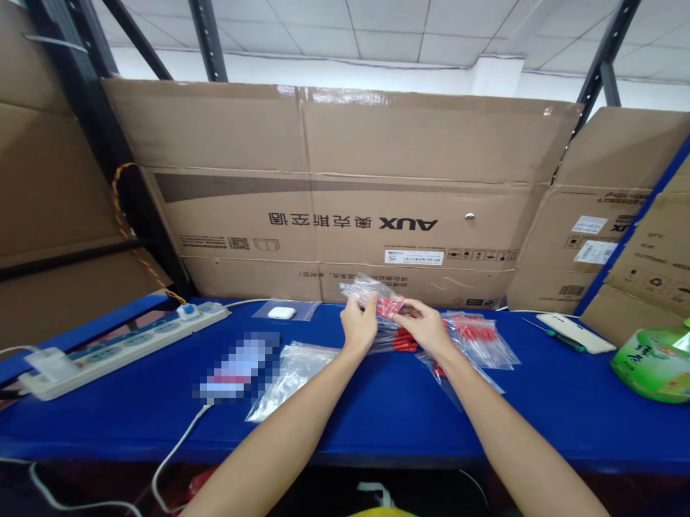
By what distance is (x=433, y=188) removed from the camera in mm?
460

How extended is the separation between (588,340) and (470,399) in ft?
1.365

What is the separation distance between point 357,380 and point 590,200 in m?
0.699

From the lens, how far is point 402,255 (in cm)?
55.5

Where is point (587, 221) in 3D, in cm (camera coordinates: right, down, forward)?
(57.1, -11.9, 44.4)

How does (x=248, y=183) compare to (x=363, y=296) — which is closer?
(x=363, y=296)

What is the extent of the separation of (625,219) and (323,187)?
2.348ft

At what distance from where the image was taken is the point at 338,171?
48.9cm

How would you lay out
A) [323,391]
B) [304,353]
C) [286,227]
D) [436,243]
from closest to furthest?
[323,391] → [304,353] → [436,243] → [286,227]

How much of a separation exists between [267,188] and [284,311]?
0.396 m

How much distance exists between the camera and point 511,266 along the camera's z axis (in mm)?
527

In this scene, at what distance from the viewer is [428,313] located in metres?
0.403

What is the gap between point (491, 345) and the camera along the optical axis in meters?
0.444

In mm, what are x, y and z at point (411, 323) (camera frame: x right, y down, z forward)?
(122, 157, 404)

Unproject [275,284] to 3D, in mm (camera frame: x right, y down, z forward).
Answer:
(-188, 98, 698)

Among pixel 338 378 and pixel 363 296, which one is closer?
pixel 338 378

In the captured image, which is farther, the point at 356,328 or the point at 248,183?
the point at 248,183

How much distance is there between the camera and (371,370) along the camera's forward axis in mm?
418

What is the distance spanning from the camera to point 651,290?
374mm

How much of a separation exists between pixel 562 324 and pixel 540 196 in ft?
1.484

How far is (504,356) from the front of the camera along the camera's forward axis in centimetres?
41.9

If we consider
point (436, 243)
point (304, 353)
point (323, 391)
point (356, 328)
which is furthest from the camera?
point (436, 243)

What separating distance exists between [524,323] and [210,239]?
2.853 ft
